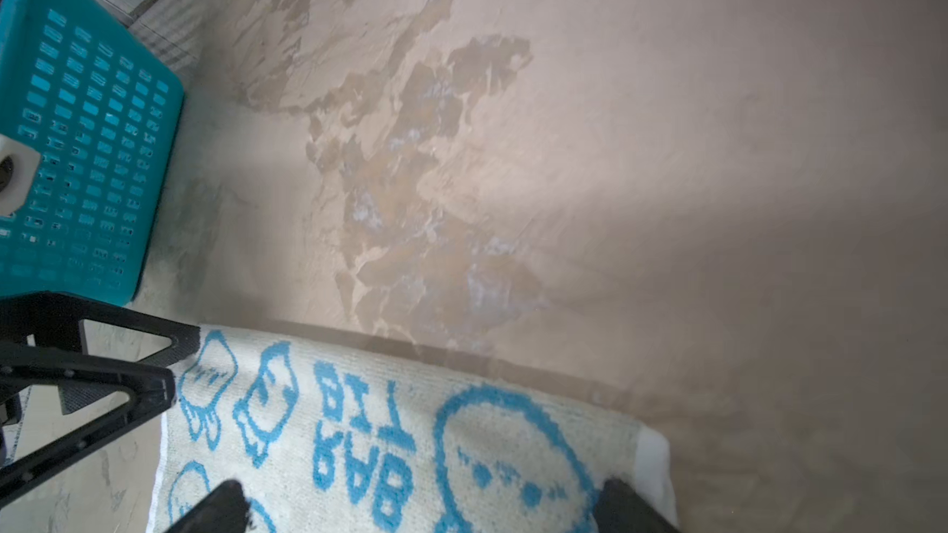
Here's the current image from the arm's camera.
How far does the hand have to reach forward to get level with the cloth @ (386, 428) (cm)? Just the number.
4.4

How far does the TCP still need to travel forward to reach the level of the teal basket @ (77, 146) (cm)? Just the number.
22.2

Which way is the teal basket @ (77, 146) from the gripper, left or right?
left

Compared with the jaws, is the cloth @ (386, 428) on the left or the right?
left

